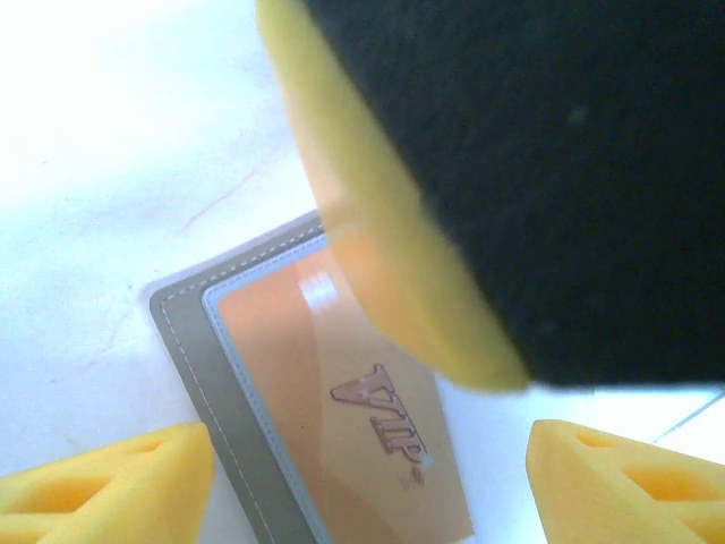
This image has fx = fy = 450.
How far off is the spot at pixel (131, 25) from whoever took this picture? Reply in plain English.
Around 13.8 centimeters.

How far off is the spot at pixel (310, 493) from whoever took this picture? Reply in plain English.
Around 11.9 centimeters.

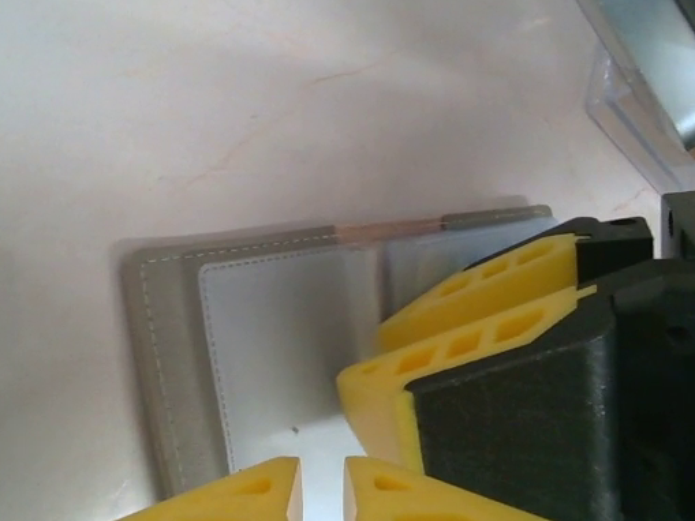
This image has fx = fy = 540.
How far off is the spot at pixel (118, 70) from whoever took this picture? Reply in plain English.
Around 12.0 centimeters.

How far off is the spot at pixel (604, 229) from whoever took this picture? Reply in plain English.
Around 14.0 centimeters.

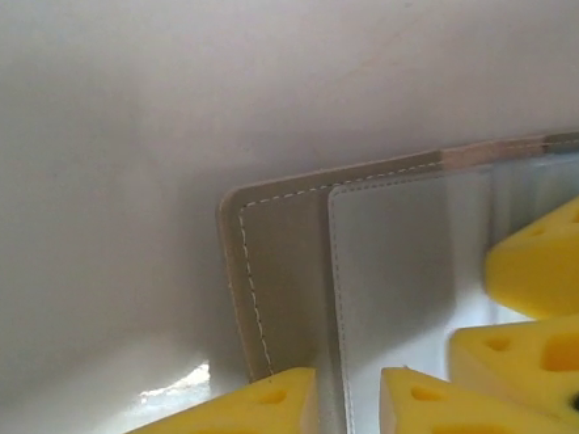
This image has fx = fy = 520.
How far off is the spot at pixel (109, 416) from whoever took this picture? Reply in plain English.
Around 10.9 centimeters.

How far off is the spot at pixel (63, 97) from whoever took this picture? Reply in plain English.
Around 9.6 centimeters.

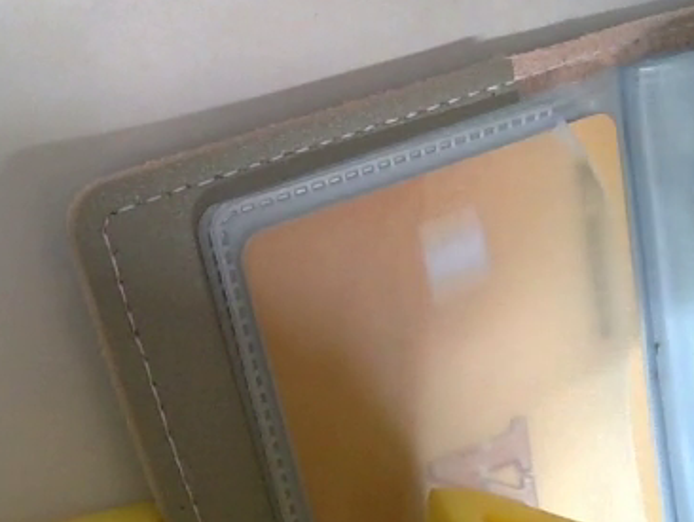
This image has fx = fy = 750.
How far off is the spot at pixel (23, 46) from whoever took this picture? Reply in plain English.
Around 7.2 centimeters.

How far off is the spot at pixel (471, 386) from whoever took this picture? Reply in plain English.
Around 9.8 centimeters.

